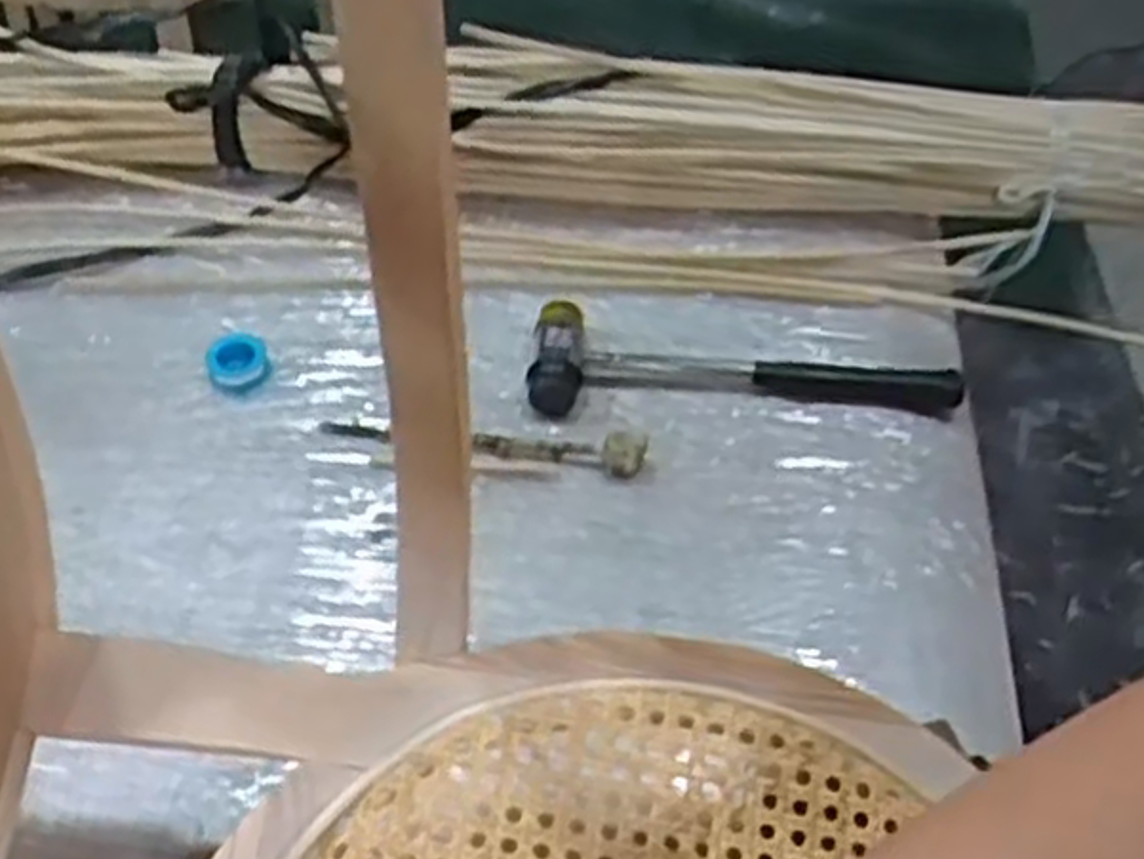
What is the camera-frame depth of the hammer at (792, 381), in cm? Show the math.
Edge pixels: (532, 345), (948, 417)
Actual size across the view ≈ 28.2 cm
Size in pixels = √((948 - 532)² + (417 - 345)²) = 422 px
Focal length ≈ 1330 px
Depth = focal length · actual size / size in pixels = 1330 · 28.2 / 422 = 88.9 cm
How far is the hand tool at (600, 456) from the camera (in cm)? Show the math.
Edge pixels: (321, 432), (648, 444)
Actual size across the view ≈ 21.1 cm
Size in pixels = √((648 - 321)² + (444 - 432)²) = 327 px
Depth = focal length · actual size / size in pixels = 1330 · 21.1 / 327 = 85.8 cm
